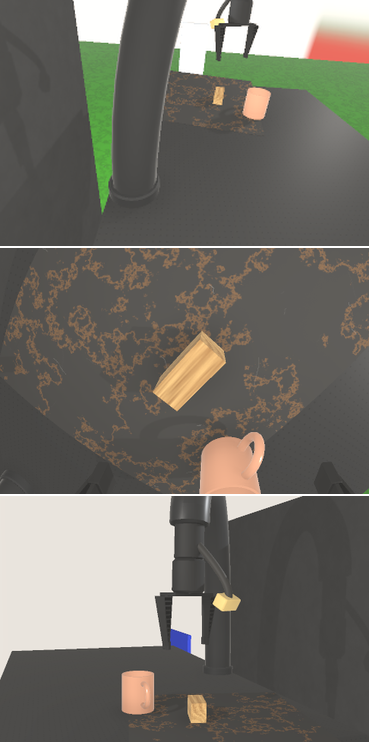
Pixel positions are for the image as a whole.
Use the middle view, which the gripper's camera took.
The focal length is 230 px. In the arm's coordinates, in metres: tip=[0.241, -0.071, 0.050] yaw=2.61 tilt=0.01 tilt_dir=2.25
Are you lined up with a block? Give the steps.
Block: pixel (190, 371)
Where the gripper would land: (213, 371)
Gap right in the picture: about -0.020 m
Gap up in the picture: about 0.014 m
Picture right, in the arm's axes = (cos(yaw), sin(yaw)) = (cos(2.61), sin(2.61)) = (-0.862, 0.507)
Picture up, in the arm's axes = (-sin(yaw), cos(yaw)) = (-0.507, -0.862)
Move = gap right * picture right + gap up * picture up = -0.020 * (-0.862, 0.507) + 0.014 * (-0.507, -0.862) = (0.010, -0.022) m
New position = tip + move = (0.241, -0.071) + (0.010, -0.022) = (0.251, -0.093) m
Length of the move = sqrt(0.010^2 + (-0.022)^2) = 0.024 m
Lined up (within 0.02 m)? 0.024 >= 0.02, so no
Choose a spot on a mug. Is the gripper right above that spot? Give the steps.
Mug: pixel (231, 472)
Where the gripper would land: (213, 371)
Gap right in the picture: about 0.017 m
Gap up in the picture: about -0.084 m
Picture right, in the arm's axes = (cos(yaw), sin(yaw)) = (cos(2.61), sin(2.61)) = (-0.862, 0.507)
Picture up, in the arm's axes = (-sin(yaw), cos(yaw)) = (-0.507, -0.862)
Move = gap right * picture right + gap up * picture up = 0.017 * (-0.862, 0.507) + (-0.084) * (-0.507, -0.862) = (0.028, 0.081) m
New position = tip + move = (0.241, -0.071) + (0.028, 0.081) = (0.269, 0.010) m
Length of the move = sqrt(0.028^2 + 0.081^2) = 0.086 m
Lined up (within 0.02 m)? 0.086 >= 0.02, so no
